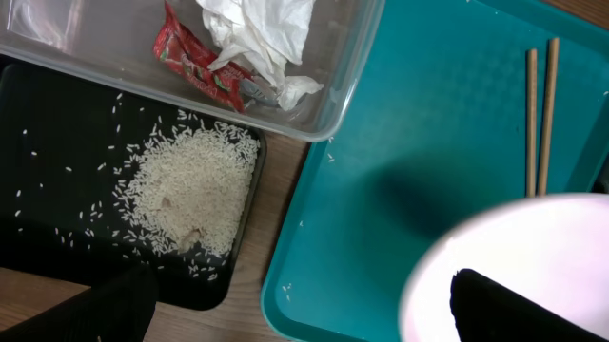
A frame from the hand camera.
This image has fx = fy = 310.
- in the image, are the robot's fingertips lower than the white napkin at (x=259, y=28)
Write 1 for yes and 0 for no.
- 1
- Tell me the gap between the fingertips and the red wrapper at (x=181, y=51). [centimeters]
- 22.9 centimeters
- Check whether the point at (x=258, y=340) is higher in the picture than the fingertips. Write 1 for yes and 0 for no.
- 0
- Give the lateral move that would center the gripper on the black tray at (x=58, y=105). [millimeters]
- Left by 239 millimeters
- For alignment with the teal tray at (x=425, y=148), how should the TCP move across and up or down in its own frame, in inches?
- Right by 5.0 inches; down by 1.9 inches
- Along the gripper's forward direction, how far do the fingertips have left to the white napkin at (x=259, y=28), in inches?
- 8.3 inches
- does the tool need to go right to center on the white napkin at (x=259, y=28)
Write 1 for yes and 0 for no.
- 0
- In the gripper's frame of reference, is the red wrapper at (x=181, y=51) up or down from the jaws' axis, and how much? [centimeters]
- Up by 5.0 centimeters
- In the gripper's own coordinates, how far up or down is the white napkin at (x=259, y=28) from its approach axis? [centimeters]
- Up by 6.7 centimeters
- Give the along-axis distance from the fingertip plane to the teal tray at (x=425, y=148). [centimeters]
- 23.4 centimeters
